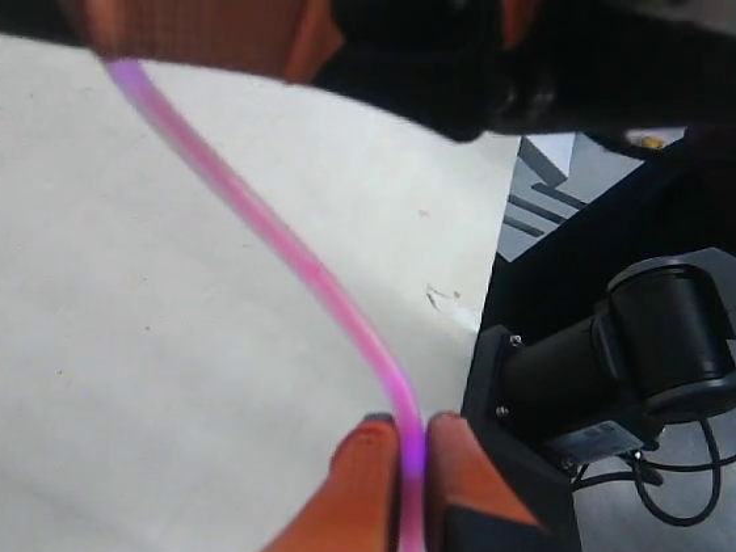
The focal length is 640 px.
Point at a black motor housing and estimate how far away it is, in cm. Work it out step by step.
Location: (648, 355)
Edge pixels: (655, 270), (693, 384)
Apparent size = √((693 - 655)² + (384 - 270)²) = 120 px
True size ≈ 7.2 cm
Distance = focal length · true size / apparent size = 640 · 7.2 / 120 = 38.4 cm
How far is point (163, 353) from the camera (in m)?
0.357
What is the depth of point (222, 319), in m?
0.391
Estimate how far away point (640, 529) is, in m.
2.081
